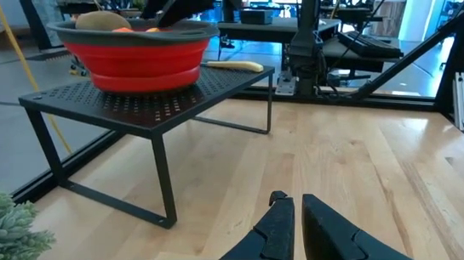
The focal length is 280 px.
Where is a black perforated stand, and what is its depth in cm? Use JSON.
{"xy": [142, 115], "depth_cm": 30.2}
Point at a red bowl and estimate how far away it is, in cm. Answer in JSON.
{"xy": [138, 62], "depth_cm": 30.8}
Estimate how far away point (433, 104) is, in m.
0.738
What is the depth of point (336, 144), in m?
0.554
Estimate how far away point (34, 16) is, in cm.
412.8
